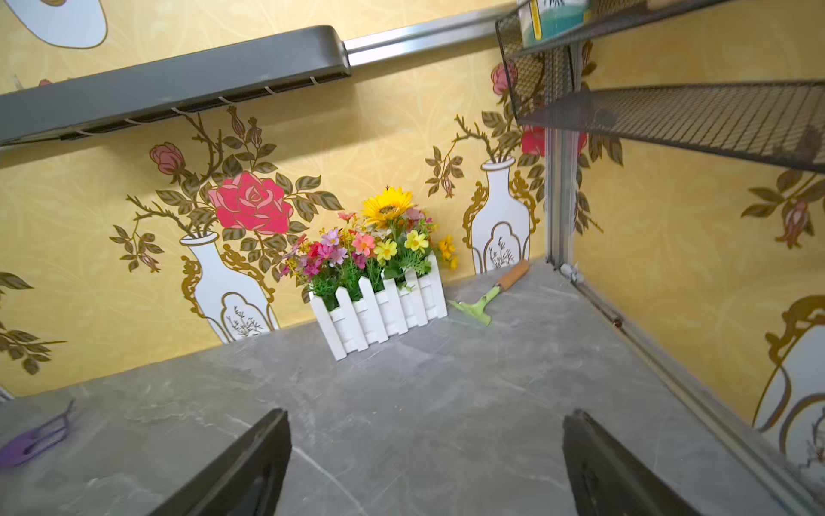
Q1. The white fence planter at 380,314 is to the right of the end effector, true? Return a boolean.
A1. false

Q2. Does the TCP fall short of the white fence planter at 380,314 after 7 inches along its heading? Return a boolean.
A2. true

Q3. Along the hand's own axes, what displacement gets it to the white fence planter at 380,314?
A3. left 2.6 inches, down 7.8 inches and forward 12.7 inches

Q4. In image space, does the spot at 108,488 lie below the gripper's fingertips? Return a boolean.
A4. true

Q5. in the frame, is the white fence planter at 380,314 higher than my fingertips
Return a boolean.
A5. true

